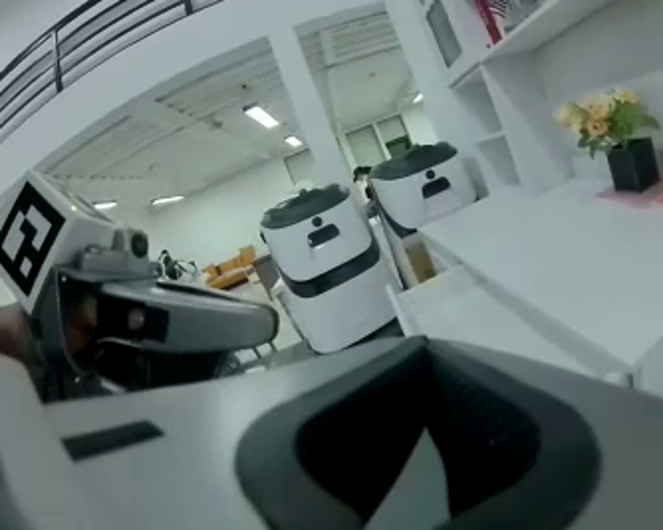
Tell me the distance between the camera and the point at 628,362. In m, please. Number only.
Answer: 0.23
Between the point at 352,203 and the point at 392,86, how much farther out is the latter (m)? Number only.
Answer: 1.94
How big is the depth gap between the point at 278,189 and the point at 542,288 (m)? Number only.
Answer: 4.78
How much is the distance from the point at 628,362 to the point at 352,203 (m)? Number only.
Answer: 1.54
I want to know how far the point at 324,14 is from the camera. In m, please. Number only.
Answer: 1.92
For this image, determine the depth of the point at 189,322. In m, please. Number only.
Answer: 0.19
